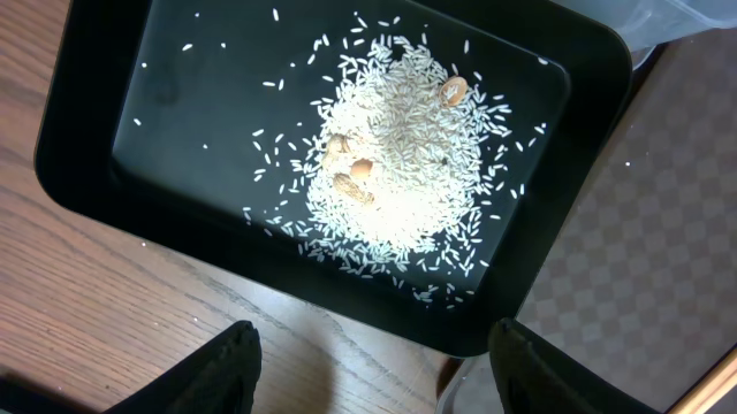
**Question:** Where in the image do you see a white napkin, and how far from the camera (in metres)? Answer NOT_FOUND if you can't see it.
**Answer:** NOT_FOUND

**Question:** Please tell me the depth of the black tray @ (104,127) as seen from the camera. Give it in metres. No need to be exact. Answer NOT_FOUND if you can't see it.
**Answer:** Around 0.22 m.

